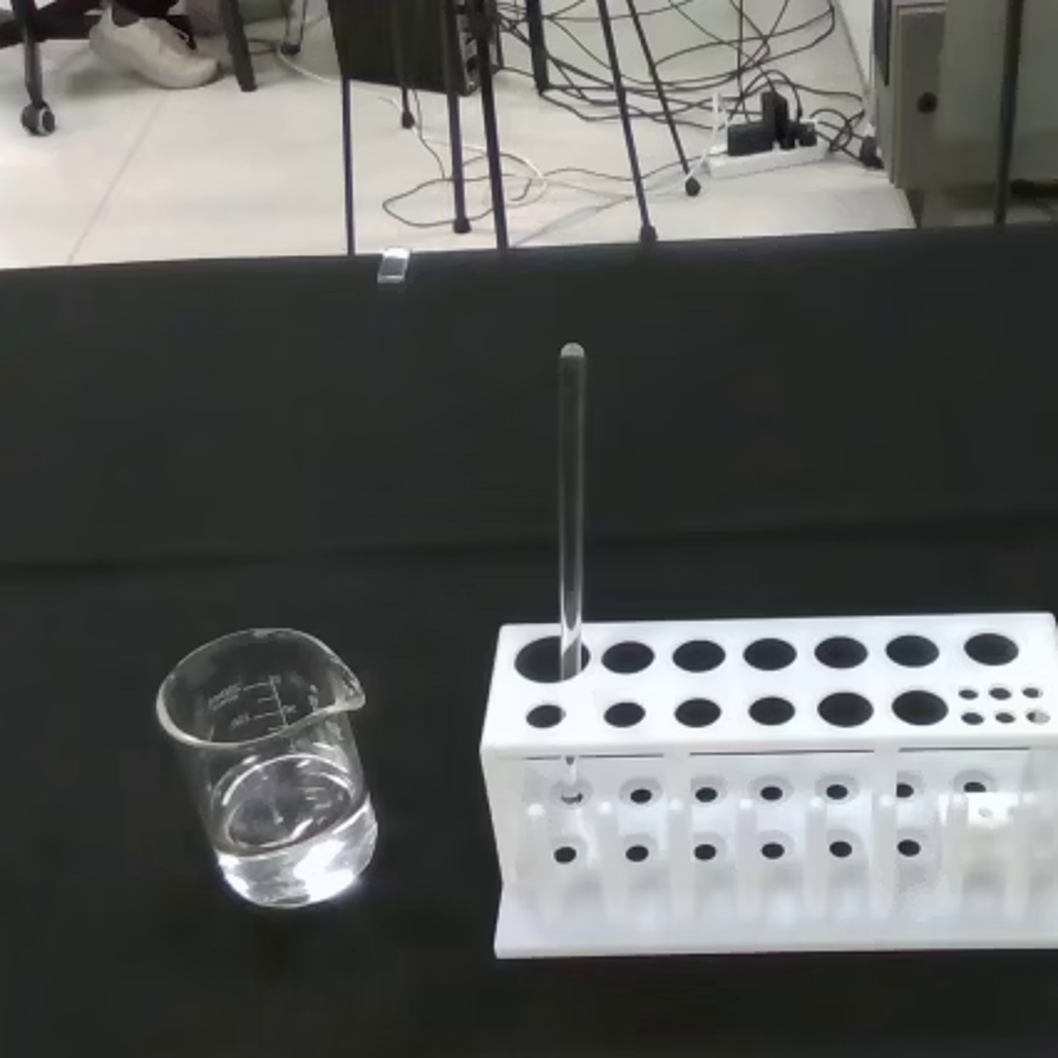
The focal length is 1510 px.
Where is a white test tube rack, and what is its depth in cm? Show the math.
Position in the image: (778, 778)
Edge pixels: (779, 618), (786, 949)
Size in the image = √((786 - 779)² + (949 - 618)²) = 331 px
True size ≈ 13.2 cm
Distance = focal length × true size / size in the image = 1510 × 13.2 / 331 = 60.2 cm
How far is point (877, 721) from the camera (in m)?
0.57
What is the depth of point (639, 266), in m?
1.03
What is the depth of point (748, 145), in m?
2.84
